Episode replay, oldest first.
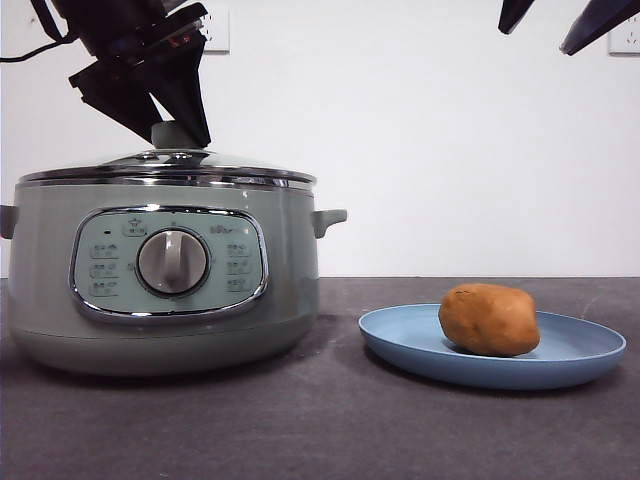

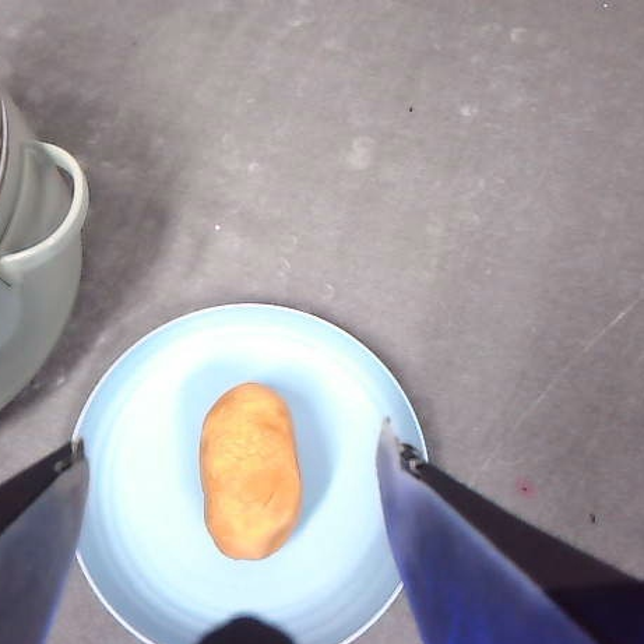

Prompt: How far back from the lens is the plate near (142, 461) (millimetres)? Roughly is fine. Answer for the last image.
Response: 368

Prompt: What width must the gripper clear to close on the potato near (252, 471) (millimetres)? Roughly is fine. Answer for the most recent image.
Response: 49

